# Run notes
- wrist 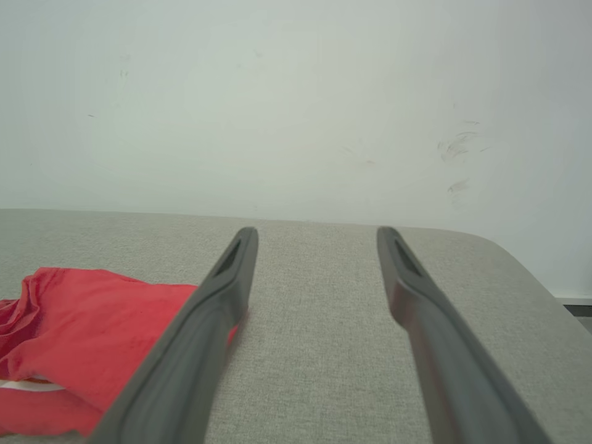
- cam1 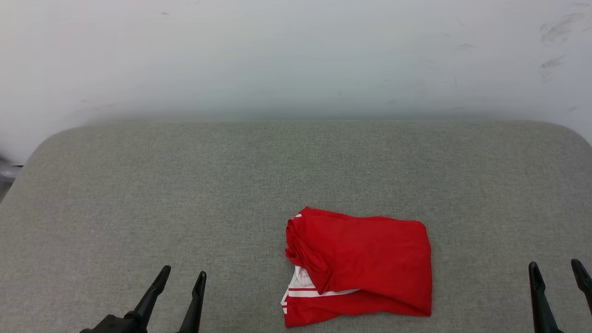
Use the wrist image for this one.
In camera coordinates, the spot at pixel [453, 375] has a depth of 59 mm.
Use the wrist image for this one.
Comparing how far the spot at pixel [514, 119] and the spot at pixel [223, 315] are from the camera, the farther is the spot at pixel [514, 119].
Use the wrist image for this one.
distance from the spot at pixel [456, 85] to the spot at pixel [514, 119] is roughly 153 mm
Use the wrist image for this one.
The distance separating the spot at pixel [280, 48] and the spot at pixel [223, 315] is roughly 646 mm.
